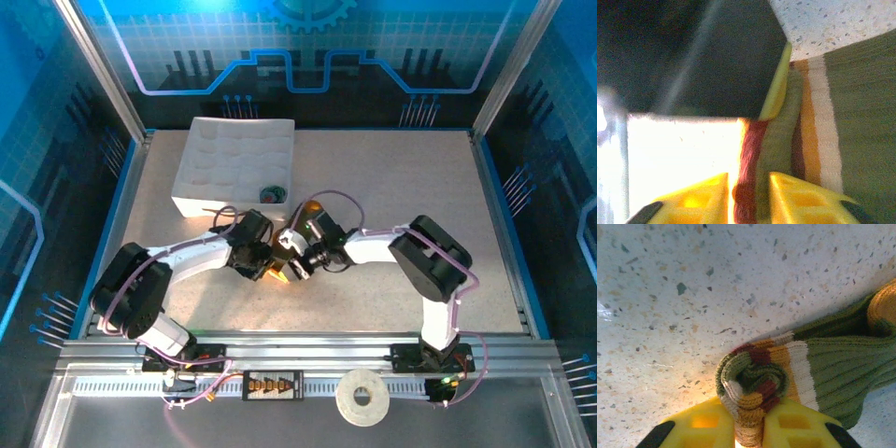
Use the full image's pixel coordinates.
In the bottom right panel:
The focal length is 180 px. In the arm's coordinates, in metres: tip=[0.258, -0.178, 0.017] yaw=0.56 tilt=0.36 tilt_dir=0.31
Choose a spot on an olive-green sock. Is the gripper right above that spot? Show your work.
Olive-green sock: at (830, 364)
Going straight down, the gripper lands at: (748, 402)
Offset right in the picture ≈ 0.045 m
Offset up in the picture ≈ 0.015 m
Picture right, in the arm's axes = (cos(yaw), sin(yaw)) = (cos(0.56), sin(0.56)) = (0.847, 0.531)
Picture up, in the arm's axes = (-sin(yaw), cos(yaw)) = (-0.531, 0.847)
Move = offset right · picture right + offset up · picture up = 0.045 · (0.847, 0.531) + 0.015 · (-0.531, 0.847) = (0.030, 0.037) m
Goal = tip + move = (0.258, -0.178) + (0.030, 0.037) = (0.288, -0.141) m
Length of the move = √(0.030² + 0.037²) = 0.048 m
Lined up (within 0.02 m)? 0.048 ≥ 0.02, so no
